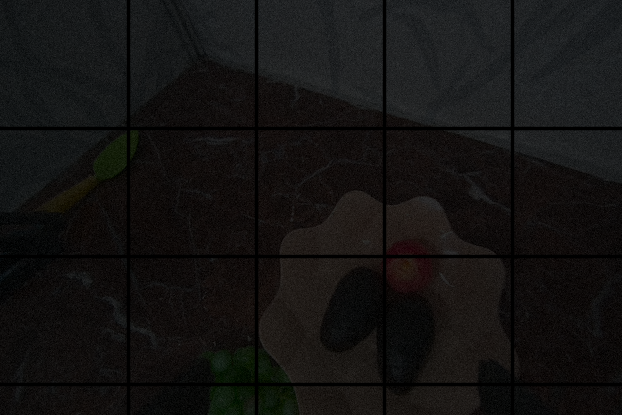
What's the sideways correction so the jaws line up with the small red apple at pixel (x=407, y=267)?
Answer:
right 8 cm
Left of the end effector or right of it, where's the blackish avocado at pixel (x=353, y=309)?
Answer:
right
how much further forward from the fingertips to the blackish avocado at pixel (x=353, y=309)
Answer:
16 cm
